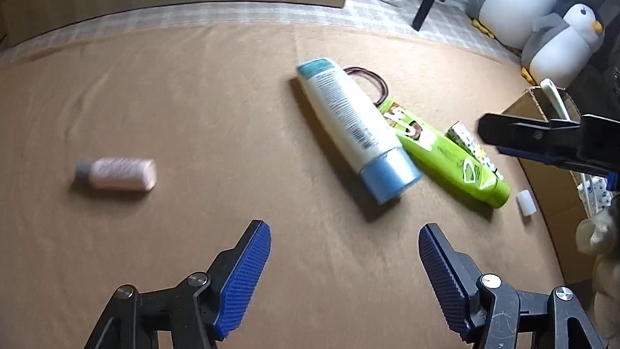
**If this photo were flipped left-to-right, would the bottle @ <135, 175> appear to the left or right of the green tube?**
right

**If every pixel's x is replaced by image width minus x, does the bottle @ <135, 175> then sit to the left or right of the green tube?**
right

**Assuming the green tube and the bottle @ <135, 175> were identical in real size, which would cover fewer pixels, the green tube or the bottle @ <135, 175>?**
the green tube

